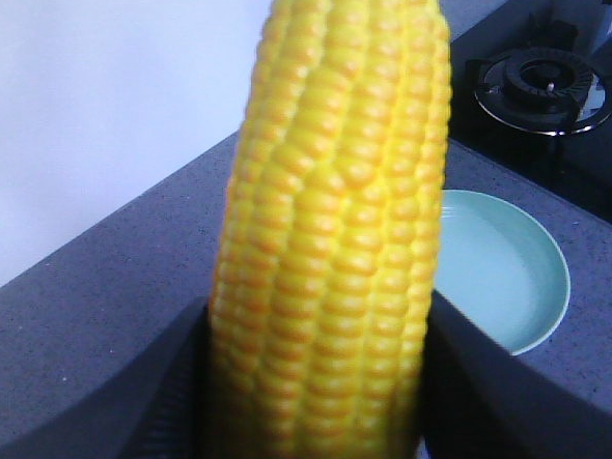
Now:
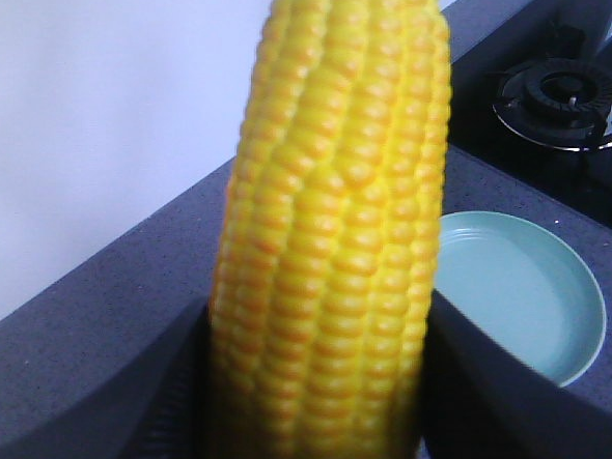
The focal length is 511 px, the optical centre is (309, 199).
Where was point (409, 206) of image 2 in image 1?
moved
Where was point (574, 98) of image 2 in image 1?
[551, 85]
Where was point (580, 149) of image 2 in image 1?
[556, 133]
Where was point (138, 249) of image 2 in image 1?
[129, 224]
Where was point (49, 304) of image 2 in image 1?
[43, 275]
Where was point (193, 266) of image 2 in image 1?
[181, 241]
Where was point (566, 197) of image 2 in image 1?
[541, 178]
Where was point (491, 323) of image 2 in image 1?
[461, 295]
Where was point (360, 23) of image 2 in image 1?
moved
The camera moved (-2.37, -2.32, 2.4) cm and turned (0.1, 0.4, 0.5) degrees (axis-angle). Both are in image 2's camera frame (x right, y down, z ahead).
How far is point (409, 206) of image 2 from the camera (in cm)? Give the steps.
Match in image 1: it moved, so can't triangulate
Depth by eye ~ 9.7 cm
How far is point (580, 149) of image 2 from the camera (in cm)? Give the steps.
Match in image 1: (556, 133)
Lens distortion: small
With the camera's turn undone = (556, 133) rotated by (-0.1, -0.4, -0.5) degrees = (551, 132)
Disparity in x = 551 - 580 = -29 px
Pixels from centre = 551 - 309 = 242 px
Depth = (focal length * move right - pixels from centre * move ahead) / disparity = (511 * (-2.37) - 242 * 2.4) / (-29) = (-1211.07 - 580.8) / (-29) = -1791.87 / (-29) = 61.8 cm
